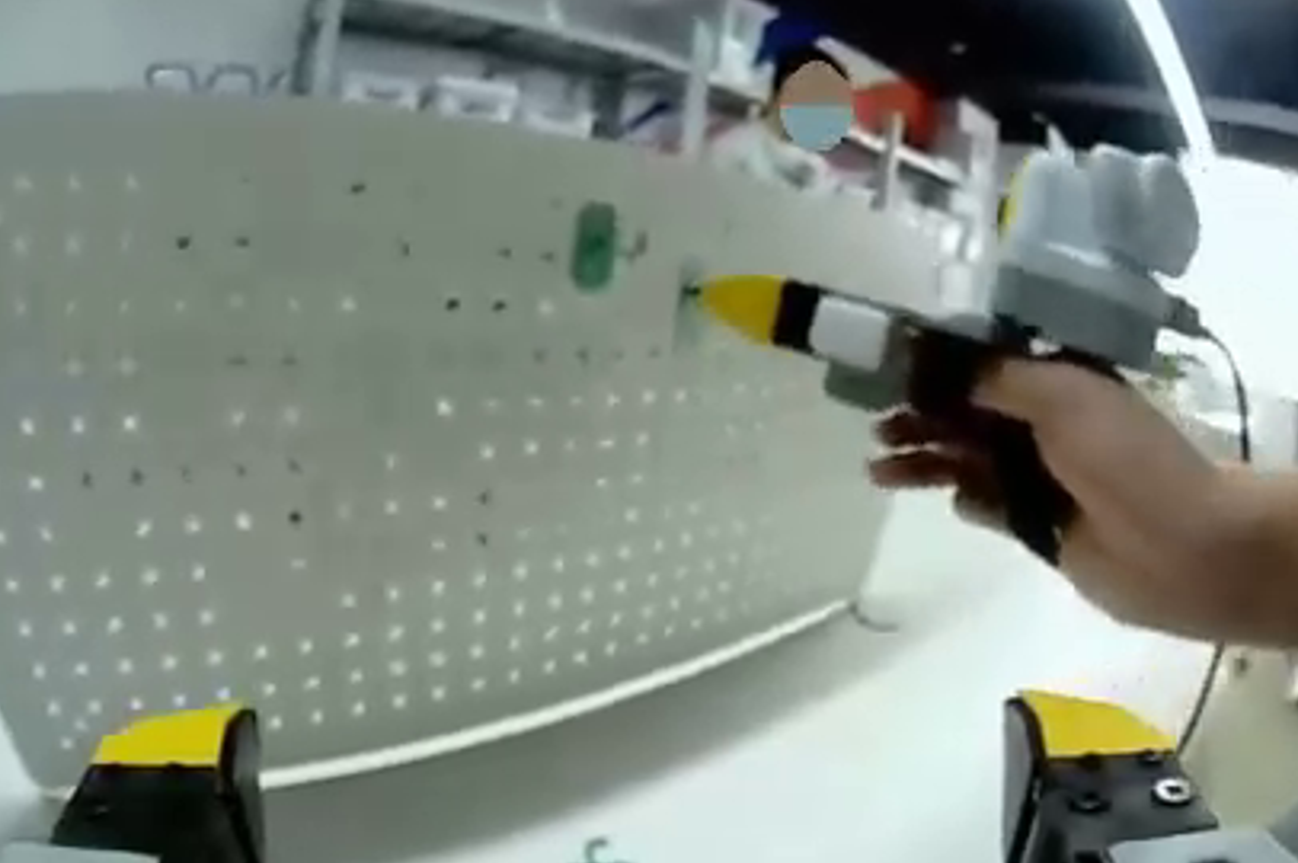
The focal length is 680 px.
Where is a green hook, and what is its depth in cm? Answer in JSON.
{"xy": [593, 250], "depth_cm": 35.7}
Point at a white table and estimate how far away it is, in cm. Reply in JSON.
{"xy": [871, 794], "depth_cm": 37.9}
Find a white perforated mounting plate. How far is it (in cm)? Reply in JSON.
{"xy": [330, 445], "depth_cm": 30.1}
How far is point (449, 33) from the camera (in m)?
2.301
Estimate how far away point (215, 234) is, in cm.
24.5
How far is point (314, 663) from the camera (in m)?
0.321
